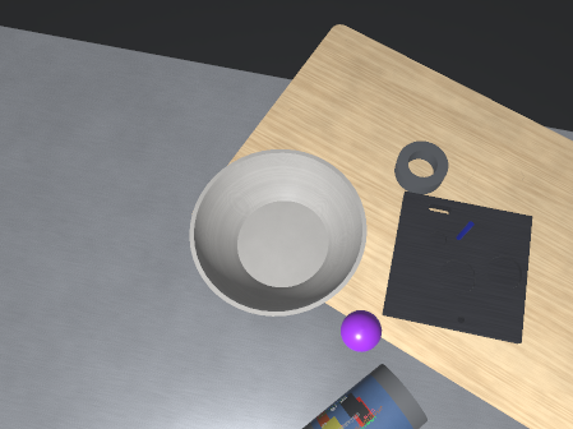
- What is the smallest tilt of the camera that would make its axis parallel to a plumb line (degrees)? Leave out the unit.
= 22
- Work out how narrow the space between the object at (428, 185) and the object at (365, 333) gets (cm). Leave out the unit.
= 15
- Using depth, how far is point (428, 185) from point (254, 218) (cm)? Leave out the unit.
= 19
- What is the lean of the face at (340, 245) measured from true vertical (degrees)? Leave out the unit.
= 41
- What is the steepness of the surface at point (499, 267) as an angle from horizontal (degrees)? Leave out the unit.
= 0
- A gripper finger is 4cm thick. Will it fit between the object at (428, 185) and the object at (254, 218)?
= Yes
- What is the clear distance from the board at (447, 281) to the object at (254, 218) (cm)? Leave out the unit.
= 5
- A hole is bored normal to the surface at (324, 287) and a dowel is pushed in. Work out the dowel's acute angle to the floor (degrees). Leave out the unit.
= 33
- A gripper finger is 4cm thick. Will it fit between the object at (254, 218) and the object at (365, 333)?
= No
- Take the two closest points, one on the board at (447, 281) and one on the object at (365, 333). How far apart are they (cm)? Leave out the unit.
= 1
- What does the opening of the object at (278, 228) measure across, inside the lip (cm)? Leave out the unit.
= 16
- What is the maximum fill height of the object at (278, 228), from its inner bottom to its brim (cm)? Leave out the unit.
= 5
